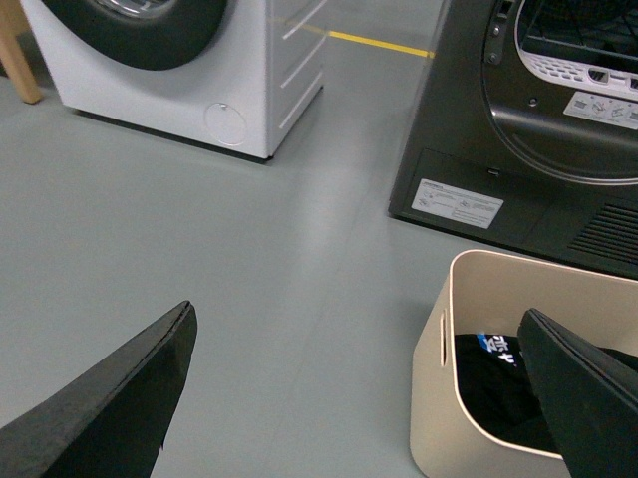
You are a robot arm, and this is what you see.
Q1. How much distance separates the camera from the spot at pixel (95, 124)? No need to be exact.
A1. 108 cm

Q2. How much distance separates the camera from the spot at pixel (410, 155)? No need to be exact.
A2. 81 cm

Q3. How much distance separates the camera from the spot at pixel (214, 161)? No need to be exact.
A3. 103 cm

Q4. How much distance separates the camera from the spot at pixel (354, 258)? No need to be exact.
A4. 84 cm

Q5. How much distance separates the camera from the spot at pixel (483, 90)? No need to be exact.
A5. 69 cm

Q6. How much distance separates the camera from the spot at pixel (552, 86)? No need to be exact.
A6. 66 cm

